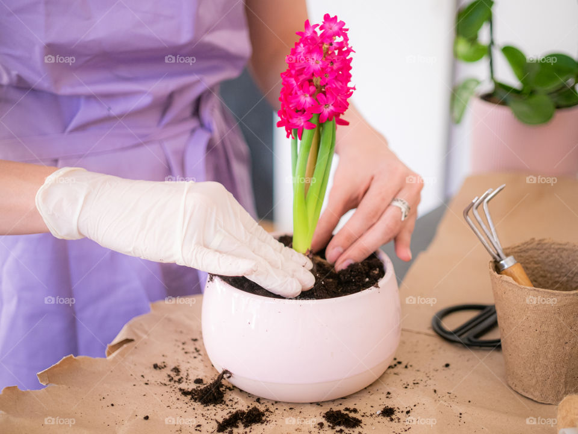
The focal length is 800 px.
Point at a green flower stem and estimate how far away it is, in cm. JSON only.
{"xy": [301, 190], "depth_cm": 67.7}
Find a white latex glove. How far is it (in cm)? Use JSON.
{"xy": [171, 225], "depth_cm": 63.9}
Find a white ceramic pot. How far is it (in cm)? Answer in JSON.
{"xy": [303, 339], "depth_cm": 61.2}
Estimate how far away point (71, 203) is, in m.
0.649
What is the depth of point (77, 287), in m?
0.802
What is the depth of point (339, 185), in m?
0.777
